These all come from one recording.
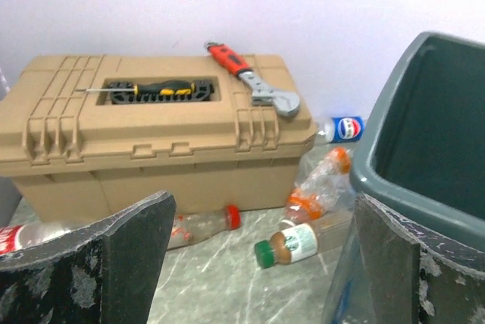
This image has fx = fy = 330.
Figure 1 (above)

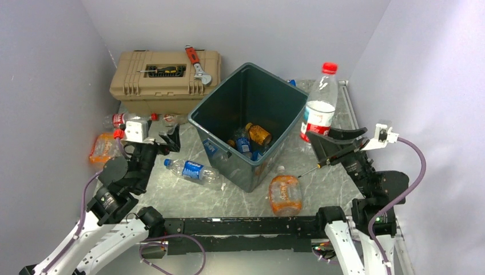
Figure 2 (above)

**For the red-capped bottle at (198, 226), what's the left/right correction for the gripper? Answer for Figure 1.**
left by 4.8 inches

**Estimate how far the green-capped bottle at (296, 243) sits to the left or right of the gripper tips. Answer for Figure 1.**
right by 1.4 inches

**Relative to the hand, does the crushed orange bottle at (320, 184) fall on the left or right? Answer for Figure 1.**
right

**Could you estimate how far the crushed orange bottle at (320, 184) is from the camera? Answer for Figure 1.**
approximately 23.2 inches

